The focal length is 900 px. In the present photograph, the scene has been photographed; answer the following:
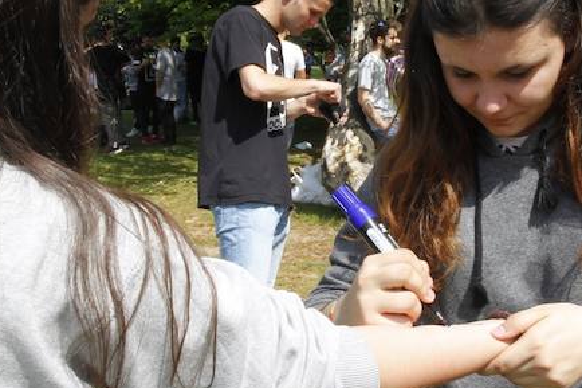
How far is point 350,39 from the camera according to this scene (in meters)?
12.6

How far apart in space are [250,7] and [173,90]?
1313 cm

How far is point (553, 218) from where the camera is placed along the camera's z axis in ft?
5.21

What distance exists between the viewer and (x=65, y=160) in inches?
45.5

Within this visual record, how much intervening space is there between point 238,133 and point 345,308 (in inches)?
113

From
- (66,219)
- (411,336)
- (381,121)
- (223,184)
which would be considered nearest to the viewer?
(66,219)

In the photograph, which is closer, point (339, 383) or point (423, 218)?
point (339, 383)

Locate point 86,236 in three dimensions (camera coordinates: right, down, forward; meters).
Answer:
(-0.22, 0.05, 1.01)

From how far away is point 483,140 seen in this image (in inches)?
68.3

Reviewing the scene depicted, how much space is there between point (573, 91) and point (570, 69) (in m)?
0.04

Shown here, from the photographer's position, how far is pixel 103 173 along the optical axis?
44.8 ft

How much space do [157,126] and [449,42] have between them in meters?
18.0

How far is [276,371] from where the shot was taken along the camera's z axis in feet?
3.64

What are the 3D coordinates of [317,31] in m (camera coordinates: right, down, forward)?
(0.49, -3.05, 16.88)

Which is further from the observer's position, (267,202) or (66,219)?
(267,202)

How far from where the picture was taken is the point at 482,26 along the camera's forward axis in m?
1.56

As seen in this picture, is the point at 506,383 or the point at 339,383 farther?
the point at 506,383

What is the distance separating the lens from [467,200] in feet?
5.53

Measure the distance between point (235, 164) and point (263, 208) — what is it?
0.25 metres

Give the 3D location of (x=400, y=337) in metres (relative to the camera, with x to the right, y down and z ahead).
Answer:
(0.15, 0.20, 1.27)

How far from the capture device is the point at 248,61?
4.18 m

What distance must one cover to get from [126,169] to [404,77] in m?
12.7

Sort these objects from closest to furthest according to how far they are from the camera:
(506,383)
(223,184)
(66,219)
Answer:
(66,219), (506,383), (223,184)
